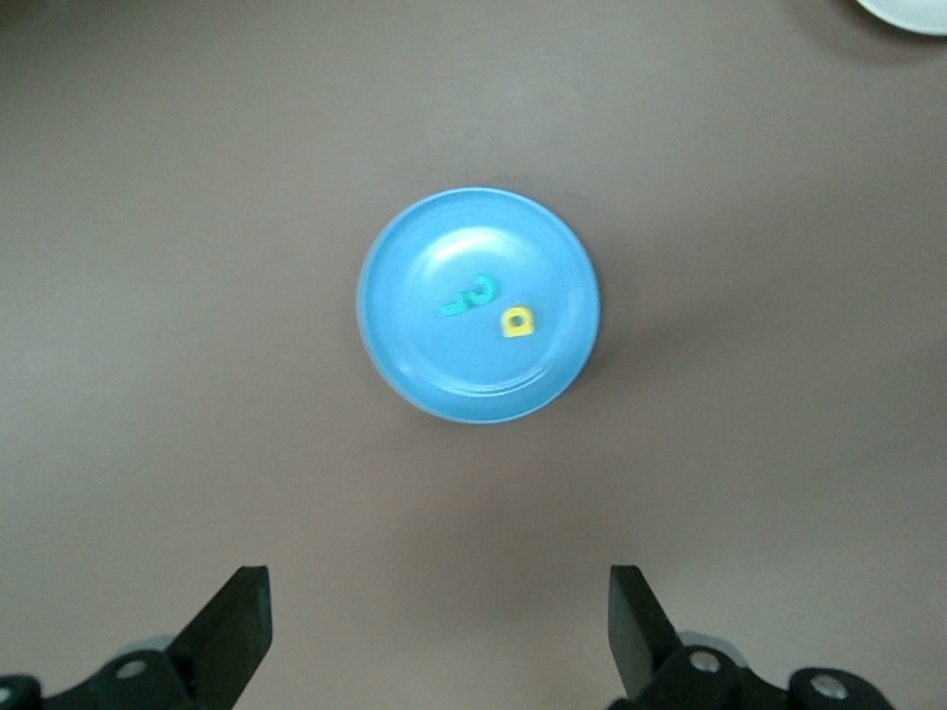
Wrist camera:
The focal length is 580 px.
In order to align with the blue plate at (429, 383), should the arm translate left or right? left
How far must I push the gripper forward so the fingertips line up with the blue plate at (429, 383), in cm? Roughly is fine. 34 centimeters
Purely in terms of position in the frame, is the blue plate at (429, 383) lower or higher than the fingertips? higher
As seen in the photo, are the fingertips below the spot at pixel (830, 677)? no
